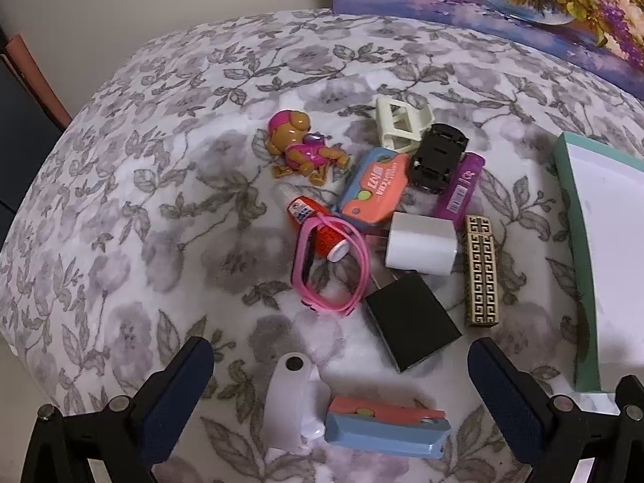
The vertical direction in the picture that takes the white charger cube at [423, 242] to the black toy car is up.
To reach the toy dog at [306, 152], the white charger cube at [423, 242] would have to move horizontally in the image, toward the left.
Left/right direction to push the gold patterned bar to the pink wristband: left.
